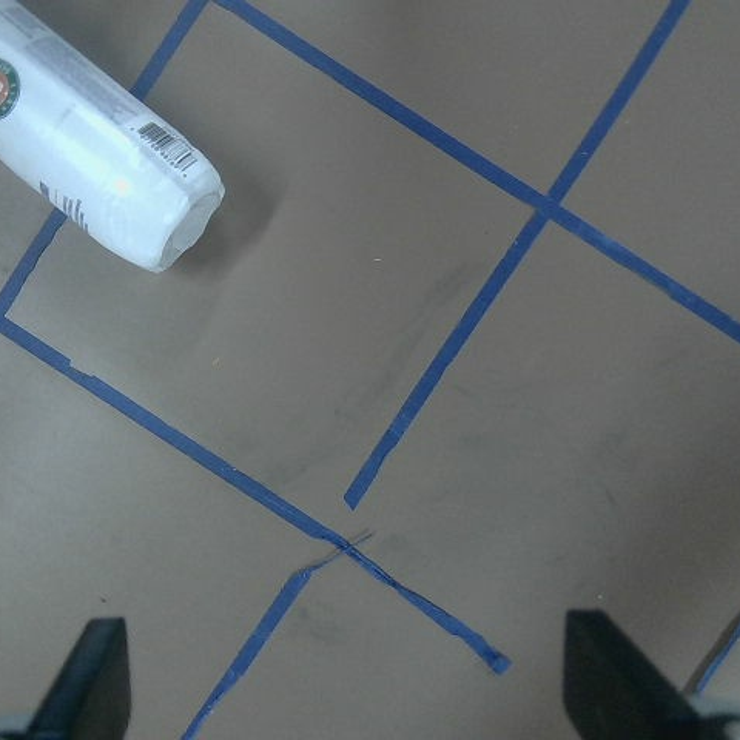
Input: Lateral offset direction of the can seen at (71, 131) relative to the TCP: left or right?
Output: left
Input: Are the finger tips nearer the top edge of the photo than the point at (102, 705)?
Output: yes
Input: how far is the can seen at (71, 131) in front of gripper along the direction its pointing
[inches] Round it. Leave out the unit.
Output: 9
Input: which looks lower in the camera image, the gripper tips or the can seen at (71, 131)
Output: the gripper tips
